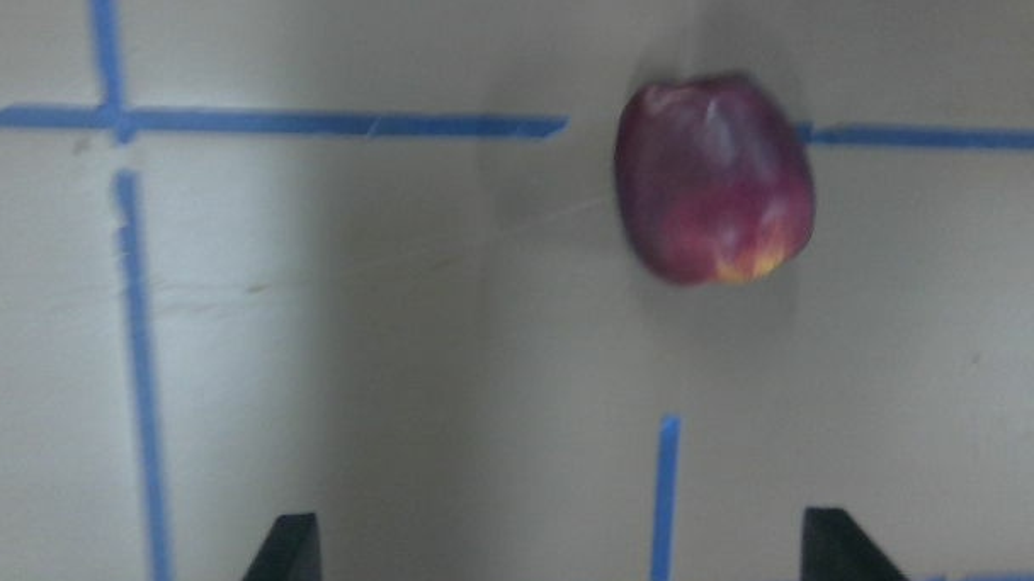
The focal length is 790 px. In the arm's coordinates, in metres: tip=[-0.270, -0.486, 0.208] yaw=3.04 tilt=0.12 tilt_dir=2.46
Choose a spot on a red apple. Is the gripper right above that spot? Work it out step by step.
Red apple: pixel (711, 160)
Where the gripper would land: (479, 294)
Offset right in the image ≈ 0.083 m
Offset up in the image ≈ 0.062 m
Image right, in the arm's axes = (cos(yaw), sin(yaw)) = (cos(3.04), sin(3.04)) = (-0.995, 0.101)
Image up, in the arm's axes = (-sin(yaw), cos(yaw)) = (-0.101, -0.995)
Move = offset right · image right + offset up · image up = 0.083 · (-0.995, 0.101) + 0.062 · (-0.101, -0.995) = (-0.089, -0.053) m
Goal = tip + move = (-0.270, -0.486) + (-0.089, -0.053) = (-0.359, -0.539) m
Distance to move = √((-0.089)² + (-0.053)²) = 0.104 m
Lined up (within 0.02 m)? 0.104 ≥ 0.02, so no
